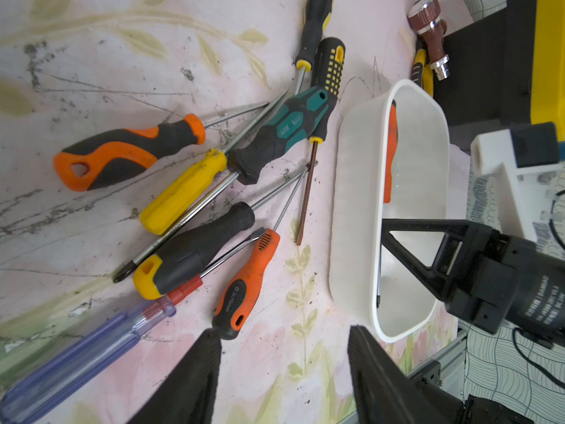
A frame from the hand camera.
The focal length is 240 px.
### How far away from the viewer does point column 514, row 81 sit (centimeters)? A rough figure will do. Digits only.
30

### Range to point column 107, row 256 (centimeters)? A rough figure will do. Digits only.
15

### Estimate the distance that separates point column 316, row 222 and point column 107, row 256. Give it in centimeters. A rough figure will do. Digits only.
18

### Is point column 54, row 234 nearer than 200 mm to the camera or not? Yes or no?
Yes

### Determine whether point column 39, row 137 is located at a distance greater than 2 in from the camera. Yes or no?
Yes

